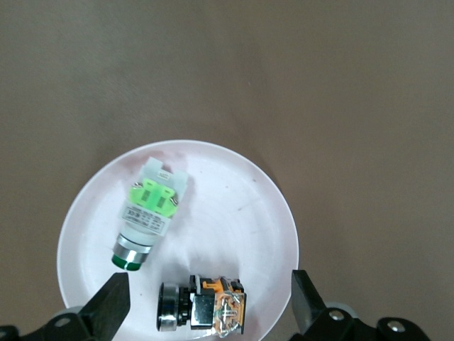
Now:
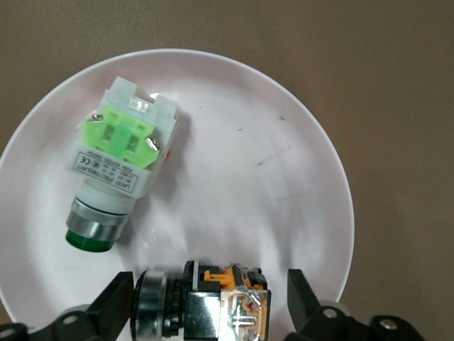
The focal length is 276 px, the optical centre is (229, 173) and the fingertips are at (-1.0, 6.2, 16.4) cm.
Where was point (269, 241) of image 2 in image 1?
[245, 260]
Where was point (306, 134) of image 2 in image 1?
[269, 192]
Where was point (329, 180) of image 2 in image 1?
[283, 221]
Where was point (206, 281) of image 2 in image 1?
[204, 288]
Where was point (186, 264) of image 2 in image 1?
[190, 277]
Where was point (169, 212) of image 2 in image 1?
[178, 241]
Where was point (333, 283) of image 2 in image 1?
[286, 288]
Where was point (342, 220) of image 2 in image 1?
[292, 247]
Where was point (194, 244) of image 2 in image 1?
[194, 263]
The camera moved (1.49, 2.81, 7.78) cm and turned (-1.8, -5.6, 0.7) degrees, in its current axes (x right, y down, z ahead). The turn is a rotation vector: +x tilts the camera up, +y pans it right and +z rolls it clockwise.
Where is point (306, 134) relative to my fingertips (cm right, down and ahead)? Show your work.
Same point in image 1: (269, 192)
Lens distortion: small
Without the rotation = (269, 192) rotated by (1.8, 5.6, -0.7) degrees = (297, 183)
Shift in y = 183 − 134 = 49 px
Pixels from centre = 183 − 173 = 10 px
Depth = (focal length × move down − pixels from centre × move ahead) / shift = (276 × 2.81 − 10 × 7.78) / 49 = (775.56 − 77.8) / 49 = 697.76 / 49 = 14.2 cm
Right of the camera = (x − centre x) × depth / focal length = (306 − 229) × 14.2 / 276 = 4.0 cm
Down from the camera = (y − centre y) × depth / focal length = (134 − 173) × 14.2 / 276 = -2.0 cm
Offset = (right, down, depth) − fingertips = (4.0, -2.0, 14.2) − (-1.0, 6.2, 16.4) = (5.0, -8.2, -2.2) cm
Would the fingertips close on that exact spot? no
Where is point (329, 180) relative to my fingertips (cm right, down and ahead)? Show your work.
Same point in image 1: (283, 221)
Lens distortion: small
Without the rotation = (283, 221) rotated by (1.8, 5.6, -0.7) degrees = (312, 212)
Shift in y = 212 − 180 = 32 px
Pixels from centre = 212 − 173 = 39 px
Depth = (focal length × move down − pixels from centre × move ahead) / shift = (276 × 2.81 − 39 × 7.78) / 32 = (775.56 − 303.42) / 32 = 472.14 / 32 = 14.8 cm
Right of the camera = (x − centre x) × depth / focal length = (329 − 229) × 14.8 / 276 = 5.4 cm
Down from the camera = (y − centre y) × depth / focal length = (180 − 173) × 14.8 / 276 = 0.4 cm
Offset = (right, down, depth) − fingertips = (5.4, 0.4, 14.8) − (-1.0, 6.2, 16.4) = (6.4, -5.8, -1.6) cm
Would the fingertips close on that exact spot? no
